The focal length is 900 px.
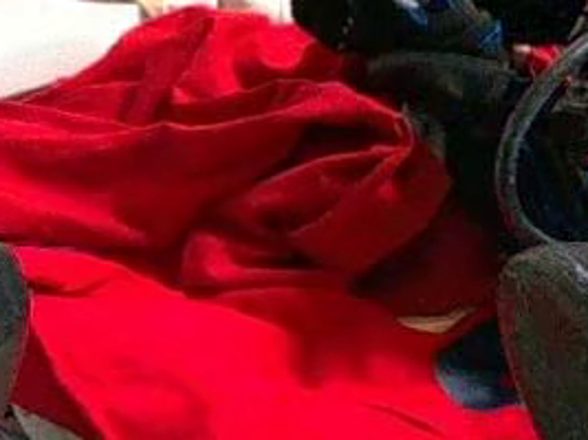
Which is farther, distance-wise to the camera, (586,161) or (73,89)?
(73,89)

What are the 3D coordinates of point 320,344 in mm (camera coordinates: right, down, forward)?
(9, 46, 322)

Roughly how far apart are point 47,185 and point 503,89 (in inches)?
7.61

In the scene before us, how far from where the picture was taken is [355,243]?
34.9 centimetres

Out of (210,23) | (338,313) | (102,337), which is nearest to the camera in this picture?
(102,337)

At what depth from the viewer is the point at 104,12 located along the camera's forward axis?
1.920 feet

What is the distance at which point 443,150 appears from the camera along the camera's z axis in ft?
1.174

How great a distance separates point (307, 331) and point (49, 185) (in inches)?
5.36

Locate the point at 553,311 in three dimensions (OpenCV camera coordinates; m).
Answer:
(0.026, 0.010, 0.094)

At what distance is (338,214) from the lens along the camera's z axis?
350 mm

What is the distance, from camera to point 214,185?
36.4cm

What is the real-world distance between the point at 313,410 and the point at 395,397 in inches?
1.90

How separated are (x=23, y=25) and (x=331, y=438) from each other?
417mm

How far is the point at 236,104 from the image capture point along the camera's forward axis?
385 mm

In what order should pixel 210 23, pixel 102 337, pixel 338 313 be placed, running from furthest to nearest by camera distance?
pixel 210 23, pixel 338 313, pixel 102 337

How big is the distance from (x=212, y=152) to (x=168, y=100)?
64mm

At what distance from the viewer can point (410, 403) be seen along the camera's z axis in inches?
12.51

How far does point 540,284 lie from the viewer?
96mm

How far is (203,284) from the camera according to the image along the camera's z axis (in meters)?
0.346

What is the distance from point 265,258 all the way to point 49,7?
346mm

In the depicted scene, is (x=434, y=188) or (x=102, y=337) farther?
(x=434, y=188)

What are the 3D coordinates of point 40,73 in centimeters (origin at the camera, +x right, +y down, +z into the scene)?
(-16.6, -9.4, 55.9)
